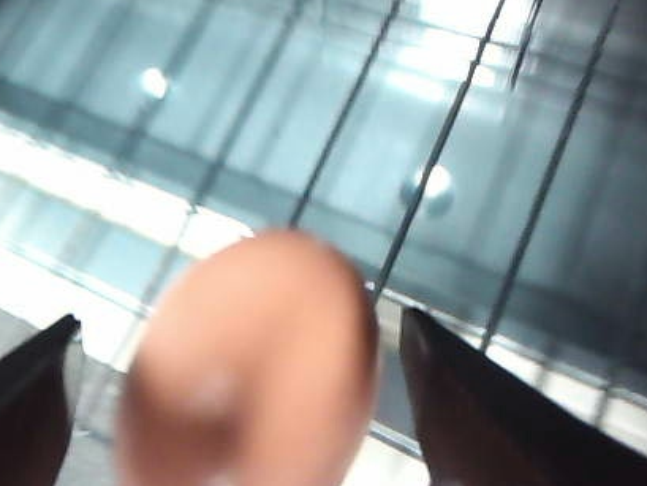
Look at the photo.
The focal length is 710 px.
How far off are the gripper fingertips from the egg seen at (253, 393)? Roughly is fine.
0.02 m
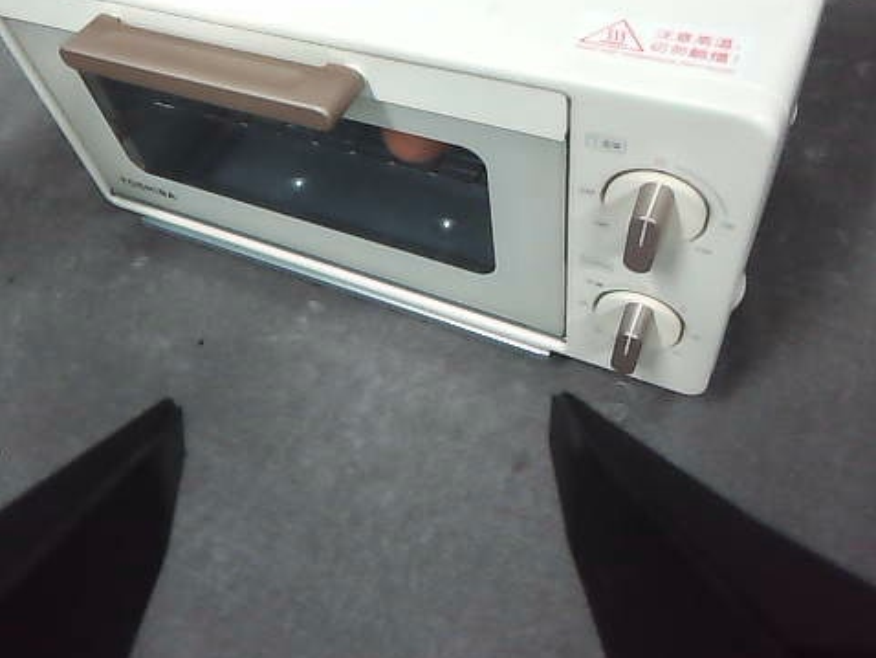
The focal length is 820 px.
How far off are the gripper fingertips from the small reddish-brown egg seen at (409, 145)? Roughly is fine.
0.25 m
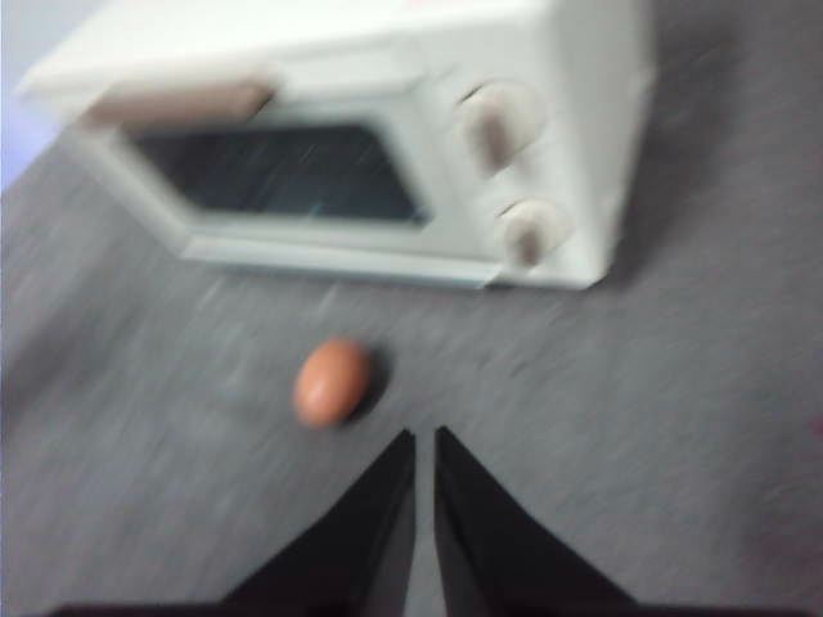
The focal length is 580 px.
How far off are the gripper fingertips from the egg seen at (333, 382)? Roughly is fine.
0.24 m
